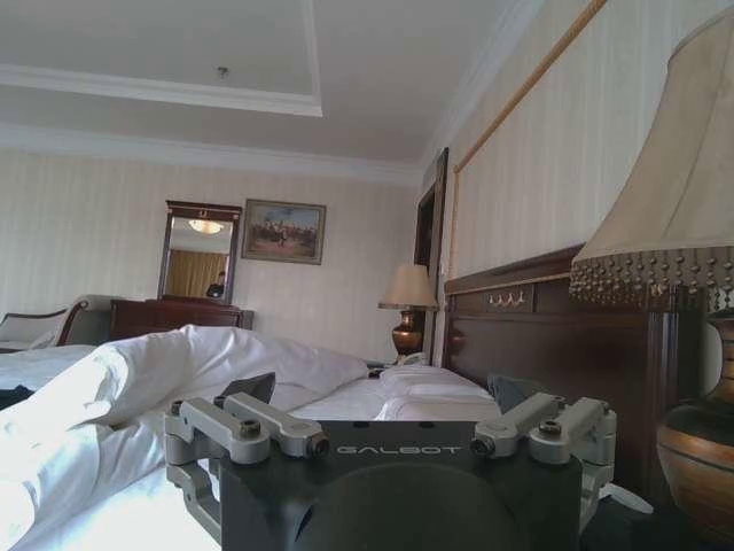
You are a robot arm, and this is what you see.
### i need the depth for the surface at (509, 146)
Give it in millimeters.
2025 millimeters.

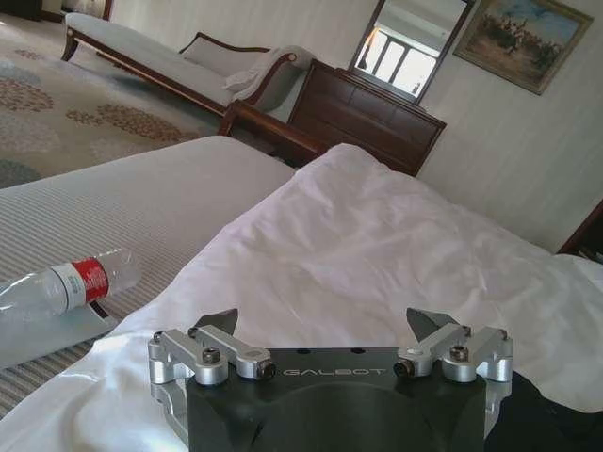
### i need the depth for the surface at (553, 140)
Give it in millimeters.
3069 millimeters.

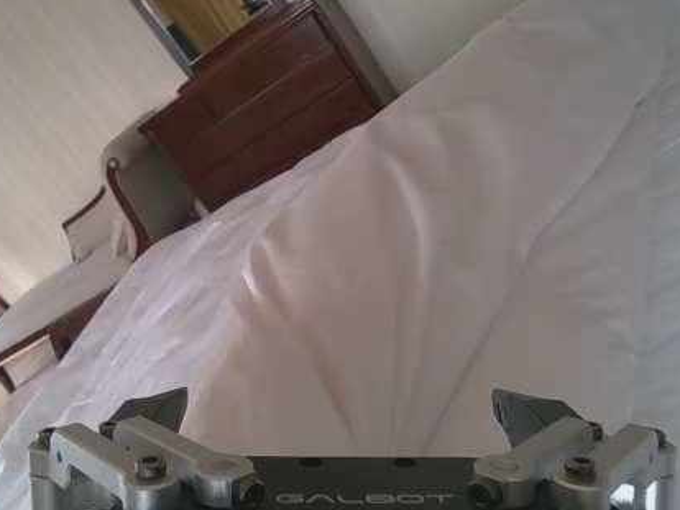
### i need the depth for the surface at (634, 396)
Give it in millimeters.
450 millimeters.

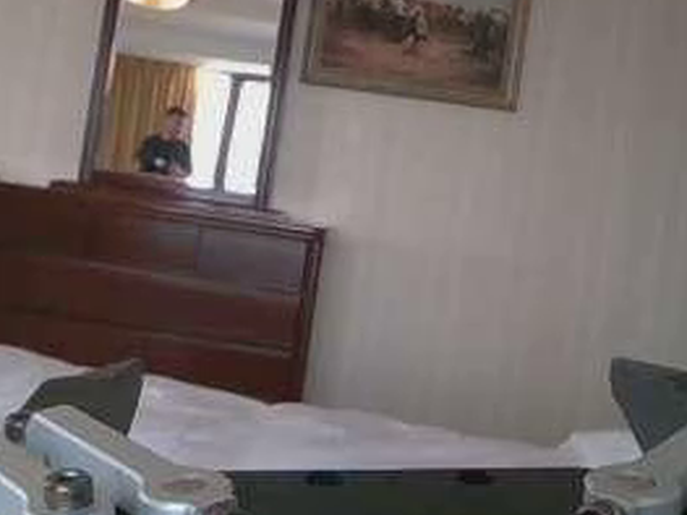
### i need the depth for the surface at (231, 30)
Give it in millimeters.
3642 millimeters.

